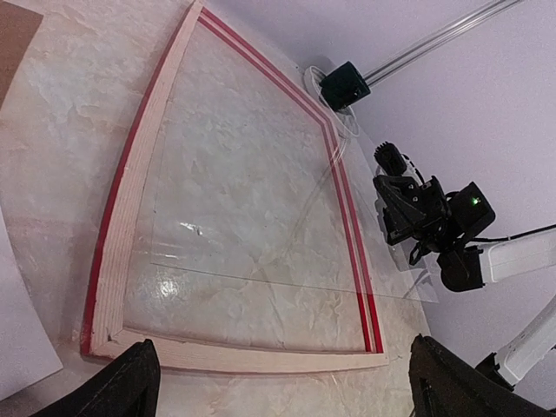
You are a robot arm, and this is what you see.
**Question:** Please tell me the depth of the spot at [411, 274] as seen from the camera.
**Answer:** 62.7 centimetres

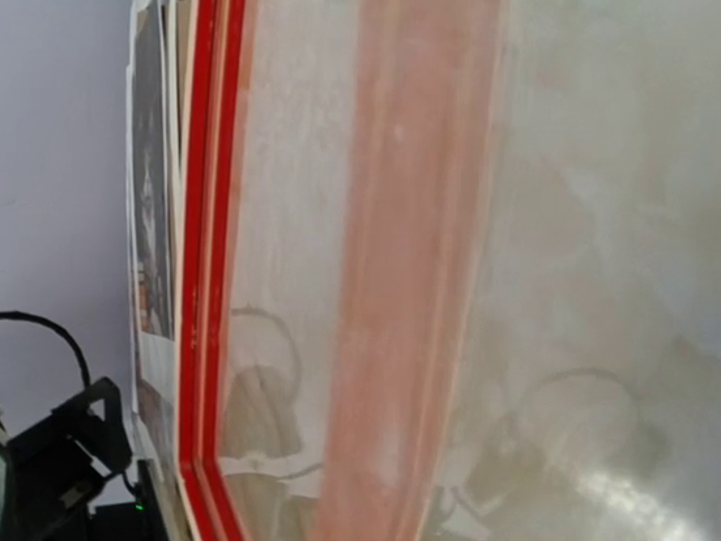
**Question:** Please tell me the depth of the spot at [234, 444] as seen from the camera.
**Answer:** 33.4 centimetres

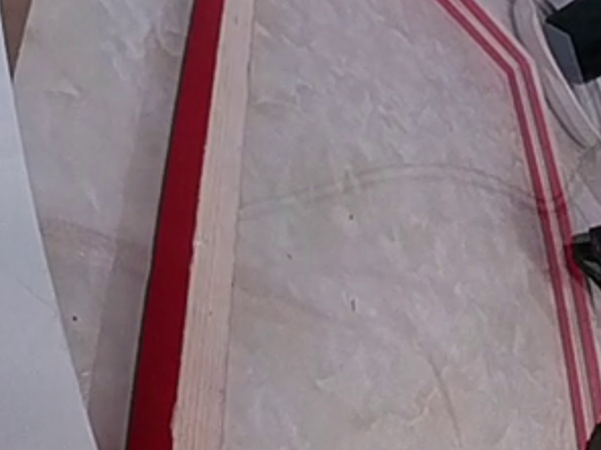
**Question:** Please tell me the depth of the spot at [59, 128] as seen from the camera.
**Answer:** 20.2 centimetres

